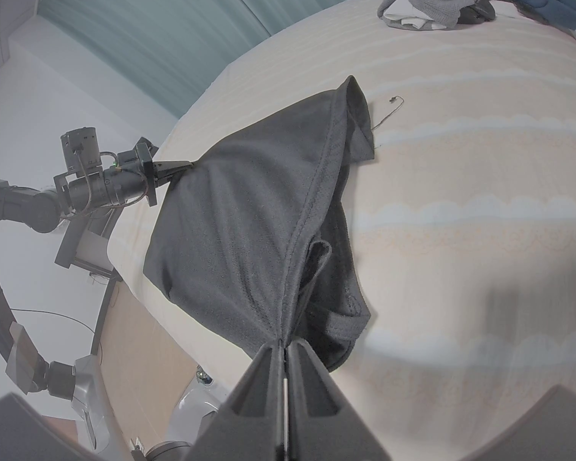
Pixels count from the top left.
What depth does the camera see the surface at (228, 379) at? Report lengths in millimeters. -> 129 mm
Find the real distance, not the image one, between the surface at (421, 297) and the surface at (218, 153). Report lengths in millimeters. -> 263 mm
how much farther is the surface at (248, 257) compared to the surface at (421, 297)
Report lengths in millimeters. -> 59 mm
